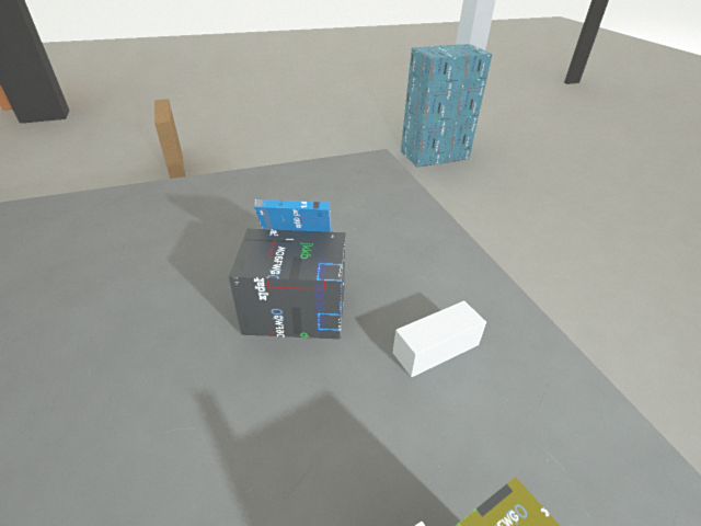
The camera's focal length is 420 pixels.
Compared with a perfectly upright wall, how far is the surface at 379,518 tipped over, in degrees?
90
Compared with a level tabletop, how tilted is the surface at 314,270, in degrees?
0
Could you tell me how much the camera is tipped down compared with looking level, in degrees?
40
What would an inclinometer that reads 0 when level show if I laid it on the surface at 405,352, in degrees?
89
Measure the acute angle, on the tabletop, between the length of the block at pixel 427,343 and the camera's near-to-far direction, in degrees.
60
